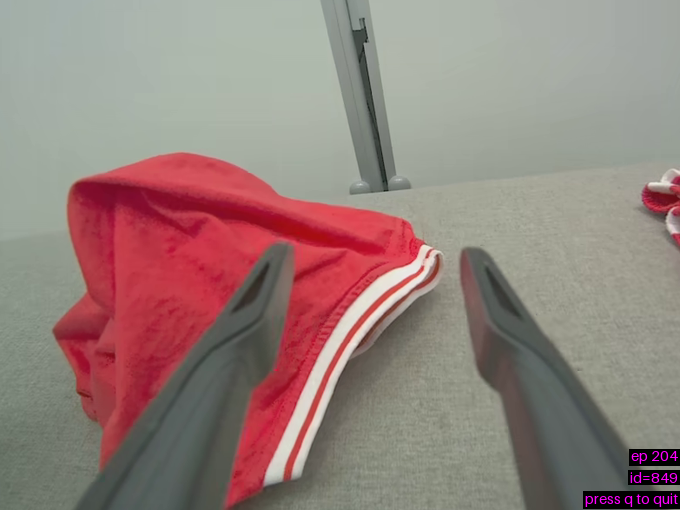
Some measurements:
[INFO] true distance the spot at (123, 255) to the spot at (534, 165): 0.641 m
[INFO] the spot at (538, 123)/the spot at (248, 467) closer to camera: The spot at (248, 467)
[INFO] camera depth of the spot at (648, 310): 0.232 m
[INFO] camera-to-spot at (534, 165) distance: 0.663 m
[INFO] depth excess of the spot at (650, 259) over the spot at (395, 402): 0.041 m
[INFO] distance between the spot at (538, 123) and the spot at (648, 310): 0.475 m
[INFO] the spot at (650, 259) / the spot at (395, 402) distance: 0.199 m
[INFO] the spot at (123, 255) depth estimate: 0.199 m
